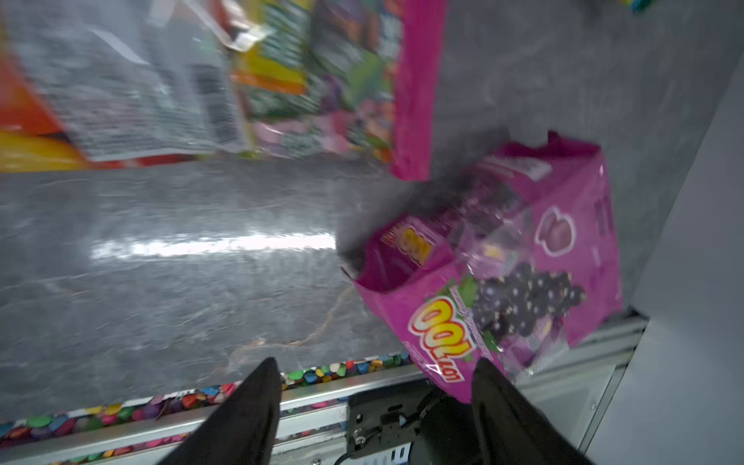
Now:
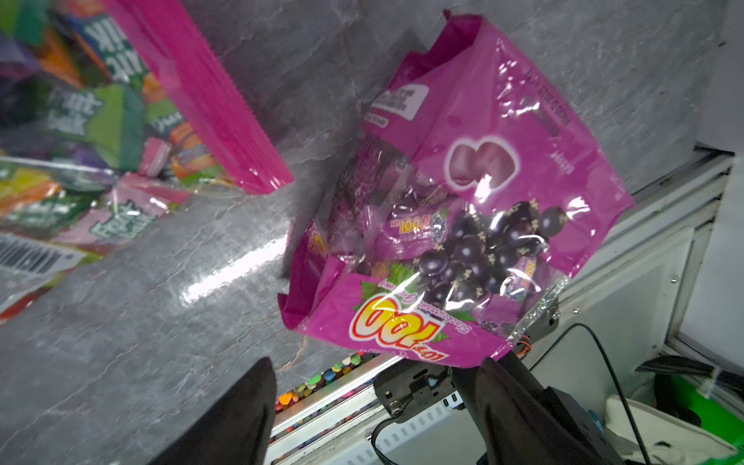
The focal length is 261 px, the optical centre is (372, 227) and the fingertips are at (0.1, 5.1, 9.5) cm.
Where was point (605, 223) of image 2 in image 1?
[600, 315]
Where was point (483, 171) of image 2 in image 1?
[550, 236]
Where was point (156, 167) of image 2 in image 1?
[357, 118]
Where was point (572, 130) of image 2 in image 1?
[609, 238]
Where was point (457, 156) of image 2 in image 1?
[548, 219]
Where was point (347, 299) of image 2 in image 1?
[429, 288]
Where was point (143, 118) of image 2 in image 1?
[375, 84]
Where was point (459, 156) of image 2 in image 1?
[549, 219]
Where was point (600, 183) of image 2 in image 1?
[610, 282]
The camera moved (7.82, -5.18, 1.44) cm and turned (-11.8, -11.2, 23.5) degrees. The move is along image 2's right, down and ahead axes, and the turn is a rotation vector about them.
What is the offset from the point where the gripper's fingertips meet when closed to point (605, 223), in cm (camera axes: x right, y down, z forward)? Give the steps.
Same point in image 1: (600, 315)
Lens distortion: small
Corrected for the turn = (600, 315) rotated by (11.8, 11.2, -23.5) degrees = (715, 143)
Disparity in x = 715 - 605 = 110 px
Pixels from centre = 715 - 372 = 343 px
Depth = (focal length * move right - pixels from centre * move ahead) / disparity = (261 * 7.82 - 343 * 1.44) / 110 = (2041.02 - 493.92) / 110 = 1547.1 / 110 = 14.1 cm
Right of the camera = (x - centre x) * depth / focal length = (605 - 372) * 14.1 / 261 = 12.6 cm
Down from the camera = (y - centre y) * depth / focal length = (223 - 227) * 14.1 / 261 = -0.2 cm
From the fingertips = (right, down, depth) - fingertips = (12.6, -0.2, 14.1) - (0.1, 5.1, 9.5) = (12.5, -5.3, 4.6) cm
Would closing now pinch that exact spot? no
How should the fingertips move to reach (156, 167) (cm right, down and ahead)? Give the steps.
Same point in image 1: (357, 118)
Lens distortion: small
Corrected for the turn = (357, 118) rotated by (11.8, 11.2, -23.5) degrees = (350, 57)
Disparity in x = 350 - 156 = 194 px
Pixels from centre = 350 - 372 = -22 px
Depth = (focal length * move right - pixels from centre * move ahead) / disparity = (261 * 7.82 - (-22) * 1.44) / 194 = (2041.02 - (-31.68)) / 194 = 2072.7 / 194 = 10.7 cm
Right of the camera ~ -8.9 cm
Down from the camera ~ -2.3 cm
From the fingertips = (right, down, depth) - fingertips = (-8.9, -2.3, 10.7) - (0.1, 5.1, 9.5) = (-9.0, -7.4, 1.2) cm
Would closing now pinch that exact spot? no
